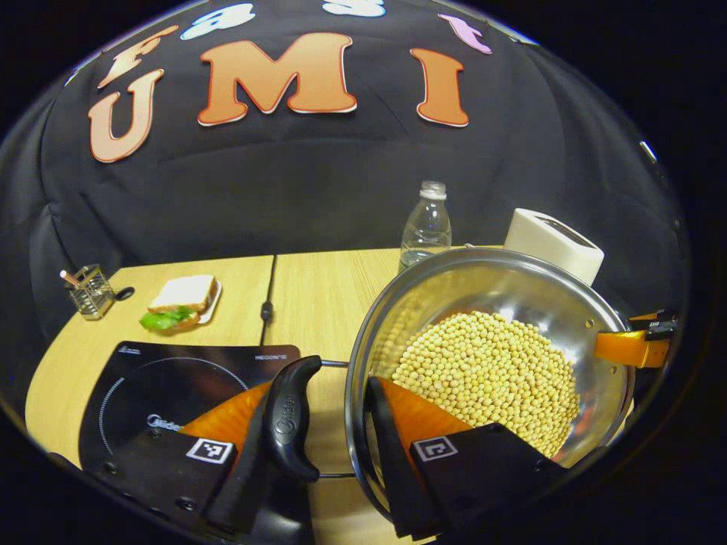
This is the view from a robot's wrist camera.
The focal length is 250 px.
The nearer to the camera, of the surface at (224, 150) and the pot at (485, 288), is the pot at (485, 288).
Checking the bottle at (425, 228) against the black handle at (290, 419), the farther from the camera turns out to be the bottle.
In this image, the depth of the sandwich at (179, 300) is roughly 0.31 meters.
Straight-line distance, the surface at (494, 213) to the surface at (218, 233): 0.74 meters.
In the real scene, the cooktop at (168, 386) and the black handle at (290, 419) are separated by 0.20 meters, point to point.
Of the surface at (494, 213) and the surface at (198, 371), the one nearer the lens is the surface at (198, 371).
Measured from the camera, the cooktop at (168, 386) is 0.17 meters away.
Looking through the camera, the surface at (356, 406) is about 0.10 meters away.
